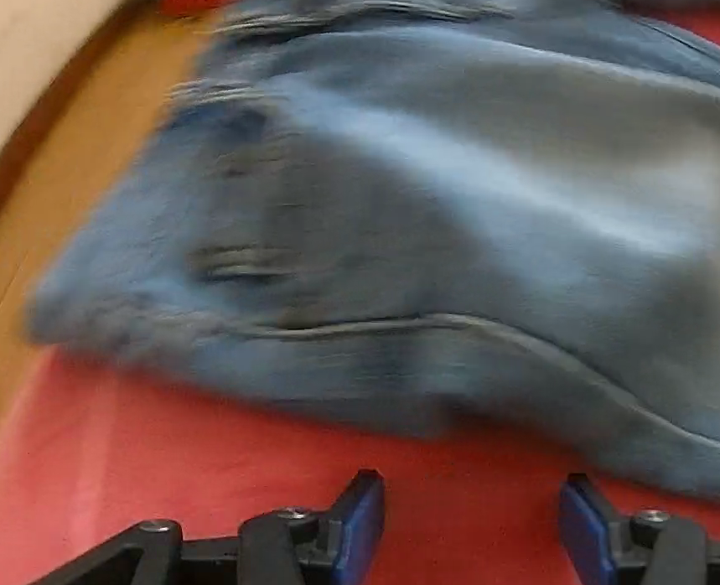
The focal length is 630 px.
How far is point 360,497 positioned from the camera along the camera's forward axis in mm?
124

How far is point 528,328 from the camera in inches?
6.02

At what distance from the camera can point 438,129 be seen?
21.3 centimetres

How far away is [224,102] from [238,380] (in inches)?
4.51

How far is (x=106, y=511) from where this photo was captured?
170 millimetres

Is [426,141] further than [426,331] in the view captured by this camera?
Yes

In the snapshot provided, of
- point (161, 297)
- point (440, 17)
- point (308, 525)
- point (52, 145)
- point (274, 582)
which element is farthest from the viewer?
point (52, 145)

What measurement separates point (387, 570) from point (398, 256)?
8.5 cm

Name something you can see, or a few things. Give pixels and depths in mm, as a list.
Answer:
- red flowered blanket (198, 439): 181 mm
- blue jeans (550, 204): 176 mm

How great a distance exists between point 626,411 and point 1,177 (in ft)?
3.62

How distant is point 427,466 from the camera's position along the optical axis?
0.17m

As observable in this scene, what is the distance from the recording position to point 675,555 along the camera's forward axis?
78 millimetres

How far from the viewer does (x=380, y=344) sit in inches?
6.66

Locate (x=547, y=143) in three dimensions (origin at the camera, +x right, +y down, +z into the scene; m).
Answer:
(0.062, -0.051, 0.204)

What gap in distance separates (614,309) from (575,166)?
6.3cm

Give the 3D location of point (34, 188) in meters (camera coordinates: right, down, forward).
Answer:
(-0.563, -0.183, 0.978)

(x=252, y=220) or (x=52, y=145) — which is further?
(x=52, y=145)

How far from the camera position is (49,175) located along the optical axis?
3.248 ft
